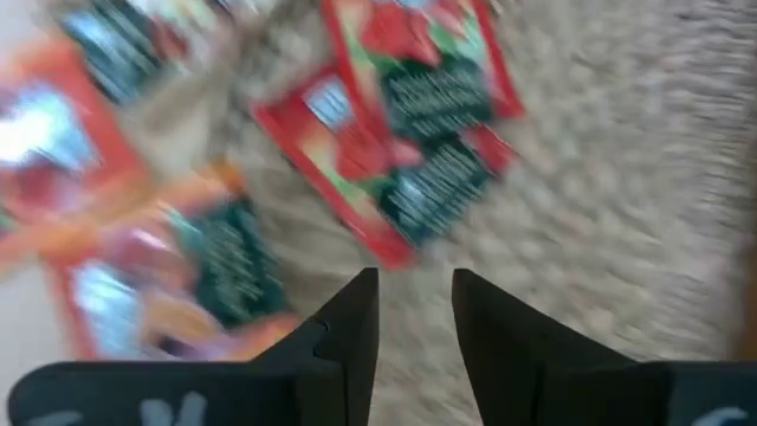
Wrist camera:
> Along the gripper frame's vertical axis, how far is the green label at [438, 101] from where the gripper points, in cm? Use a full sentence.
The gripper's vertical error to the green label at [438, 101], expressed in its own frame, is 5cm up.
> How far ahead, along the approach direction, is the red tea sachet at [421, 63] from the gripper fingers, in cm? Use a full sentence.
Looking down the gripper's axis, the fingertips are behind the red tea sachet at [421, 63] by 6cm.
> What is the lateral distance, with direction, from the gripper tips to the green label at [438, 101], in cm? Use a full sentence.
The left/right displacement of the green label at [438, 101] relative to the tool tip is 1cm to the right.
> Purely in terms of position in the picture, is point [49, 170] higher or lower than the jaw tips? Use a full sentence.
Point [49, 170] is higher in the picture.
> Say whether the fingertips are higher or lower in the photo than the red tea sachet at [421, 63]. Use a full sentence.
In the photo, the fingertips appear lower than the red tea sachet at [421, 63].
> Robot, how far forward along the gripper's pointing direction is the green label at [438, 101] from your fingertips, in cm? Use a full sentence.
Projected onto the approach axis, the distance from the fingertips to the green label at [438, 101] comes to 5cm.
